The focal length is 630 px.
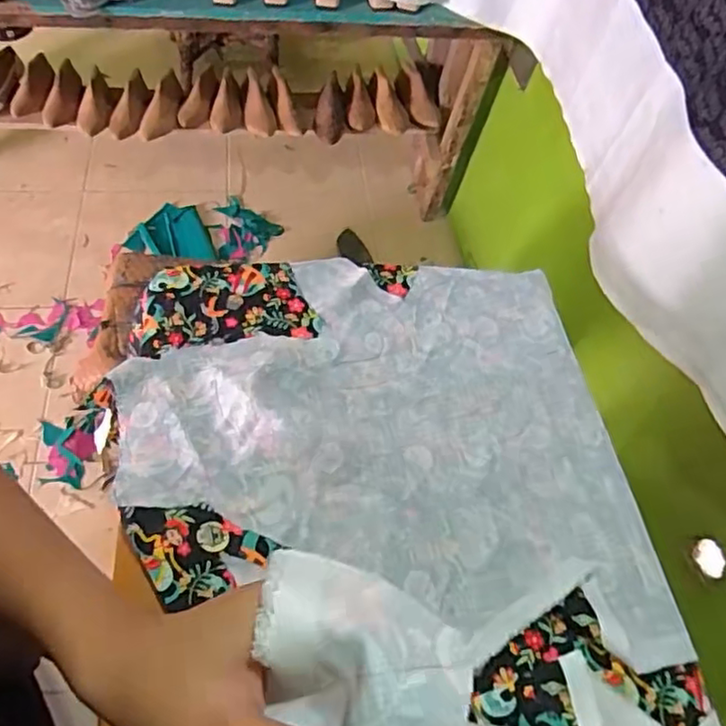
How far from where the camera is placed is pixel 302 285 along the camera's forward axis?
706 millimetres

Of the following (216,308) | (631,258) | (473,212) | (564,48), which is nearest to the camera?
(216,308)

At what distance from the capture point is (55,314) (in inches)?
55.45

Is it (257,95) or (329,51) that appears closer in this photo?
(257,95)

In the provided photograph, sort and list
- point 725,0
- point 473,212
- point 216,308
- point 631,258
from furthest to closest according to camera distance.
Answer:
point 473,212
point 631,258
point 725,0
point 216,308

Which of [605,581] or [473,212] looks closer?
[605,581]

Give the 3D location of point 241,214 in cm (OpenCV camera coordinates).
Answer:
(-33.5, -40.5, 163.5)

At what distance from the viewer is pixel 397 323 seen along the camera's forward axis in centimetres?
70.7

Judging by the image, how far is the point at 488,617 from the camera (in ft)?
1.882

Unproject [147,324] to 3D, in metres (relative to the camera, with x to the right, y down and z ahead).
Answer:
(-0.233, -0.042, 0.646)

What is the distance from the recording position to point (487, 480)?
0.620 metres

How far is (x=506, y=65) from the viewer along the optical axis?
133.6cm

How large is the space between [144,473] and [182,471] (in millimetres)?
35

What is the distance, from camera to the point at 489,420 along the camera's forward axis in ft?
2.187

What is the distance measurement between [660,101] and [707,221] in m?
0.195

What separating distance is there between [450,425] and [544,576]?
156 mm

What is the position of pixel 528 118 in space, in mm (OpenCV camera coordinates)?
(357, -547, 1402)

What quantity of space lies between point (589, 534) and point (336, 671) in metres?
0.458

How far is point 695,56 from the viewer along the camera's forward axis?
0.792 metres

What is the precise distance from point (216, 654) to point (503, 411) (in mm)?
500

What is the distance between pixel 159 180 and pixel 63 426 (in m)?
0.747

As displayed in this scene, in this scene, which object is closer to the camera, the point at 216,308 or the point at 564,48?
the point at 216,308

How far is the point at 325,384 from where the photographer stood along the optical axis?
25.58 inches
